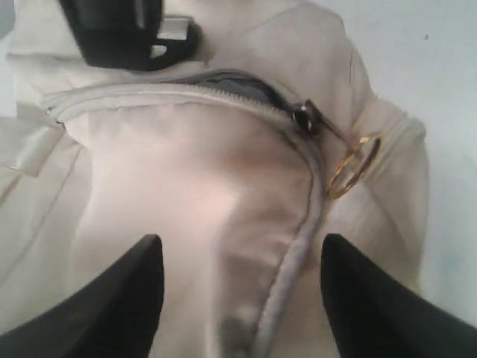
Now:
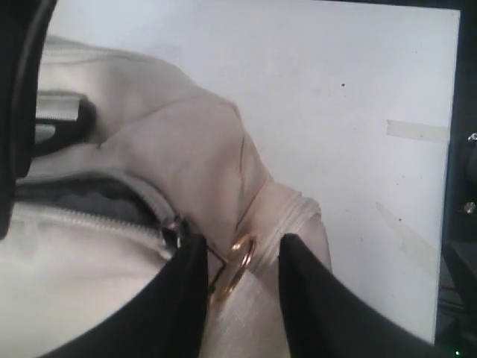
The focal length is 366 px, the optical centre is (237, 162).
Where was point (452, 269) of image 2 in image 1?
out of view
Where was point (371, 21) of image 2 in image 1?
out of view
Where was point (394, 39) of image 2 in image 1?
out of view
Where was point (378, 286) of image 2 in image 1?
[461, 235]
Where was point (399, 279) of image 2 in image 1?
out of view
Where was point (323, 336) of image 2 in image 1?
on the gripper
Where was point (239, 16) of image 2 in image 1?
out of view
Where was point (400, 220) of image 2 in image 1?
out of view
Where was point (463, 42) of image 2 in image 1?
out of view
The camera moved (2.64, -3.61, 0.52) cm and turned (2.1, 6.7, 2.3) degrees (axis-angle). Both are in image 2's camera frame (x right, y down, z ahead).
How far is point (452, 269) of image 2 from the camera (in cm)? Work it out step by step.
Match in image 1: out of view, so can't triangulate
Estimated depth ≈ 28.0 cm
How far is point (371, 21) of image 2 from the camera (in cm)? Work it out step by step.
Match in image 1: out of view, so can't triangulate
Estimated depth ≈ 47.6 cm
